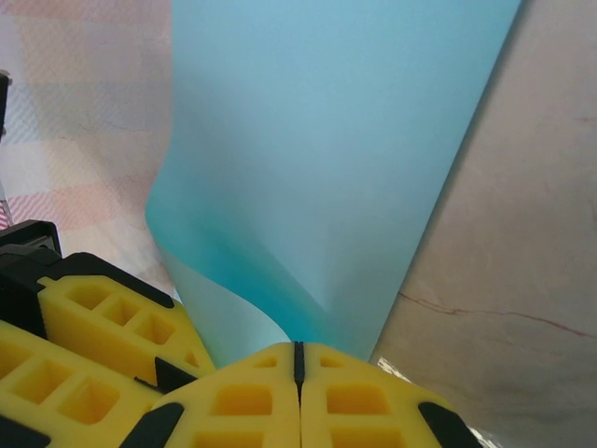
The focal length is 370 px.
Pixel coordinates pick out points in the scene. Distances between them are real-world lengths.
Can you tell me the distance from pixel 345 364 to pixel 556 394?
3.8 cm

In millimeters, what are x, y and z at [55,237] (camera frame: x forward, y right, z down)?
(152, -100, 5)

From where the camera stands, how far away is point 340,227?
0.089 meters

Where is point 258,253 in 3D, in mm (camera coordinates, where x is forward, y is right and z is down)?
(116, -11, 9)

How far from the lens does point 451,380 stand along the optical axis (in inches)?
3.10

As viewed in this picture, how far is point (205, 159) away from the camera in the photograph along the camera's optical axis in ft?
0.402

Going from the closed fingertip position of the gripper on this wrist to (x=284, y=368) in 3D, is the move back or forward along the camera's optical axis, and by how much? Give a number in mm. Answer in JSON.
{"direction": "back", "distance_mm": 17}

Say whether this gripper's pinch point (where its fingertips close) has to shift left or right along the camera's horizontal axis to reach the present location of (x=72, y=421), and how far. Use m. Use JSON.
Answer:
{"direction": "left", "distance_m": 0.050}

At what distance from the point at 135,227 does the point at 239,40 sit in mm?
122

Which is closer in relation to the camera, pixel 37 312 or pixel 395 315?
pixel 395 315

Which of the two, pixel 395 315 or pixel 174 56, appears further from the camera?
pixel 174 56

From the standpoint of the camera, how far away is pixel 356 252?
8.7 cm

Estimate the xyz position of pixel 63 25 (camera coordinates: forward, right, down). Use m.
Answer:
(0.179, -0.113, -0.098)

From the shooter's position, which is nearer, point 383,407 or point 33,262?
point 383,407

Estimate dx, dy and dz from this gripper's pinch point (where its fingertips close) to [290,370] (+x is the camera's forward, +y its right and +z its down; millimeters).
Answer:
(-17, -2, -5)

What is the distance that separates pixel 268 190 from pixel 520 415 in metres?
0.077

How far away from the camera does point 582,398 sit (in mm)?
61

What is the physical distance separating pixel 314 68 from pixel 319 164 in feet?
0.070

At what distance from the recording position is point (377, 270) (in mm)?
85

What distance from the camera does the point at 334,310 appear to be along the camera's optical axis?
0.324 ft

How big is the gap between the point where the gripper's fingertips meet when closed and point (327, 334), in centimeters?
1.4

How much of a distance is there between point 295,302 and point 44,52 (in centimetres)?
21.7

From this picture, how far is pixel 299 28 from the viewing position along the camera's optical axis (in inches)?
3.17

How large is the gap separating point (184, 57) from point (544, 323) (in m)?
0.117

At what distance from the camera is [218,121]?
0.366ft

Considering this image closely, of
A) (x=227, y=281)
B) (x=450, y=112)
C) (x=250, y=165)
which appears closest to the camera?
(x=450, y=112)

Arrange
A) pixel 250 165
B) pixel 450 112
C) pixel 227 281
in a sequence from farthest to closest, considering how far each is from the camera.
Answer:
pixel 227 281 → pixel 250 165 → pixel 450 112
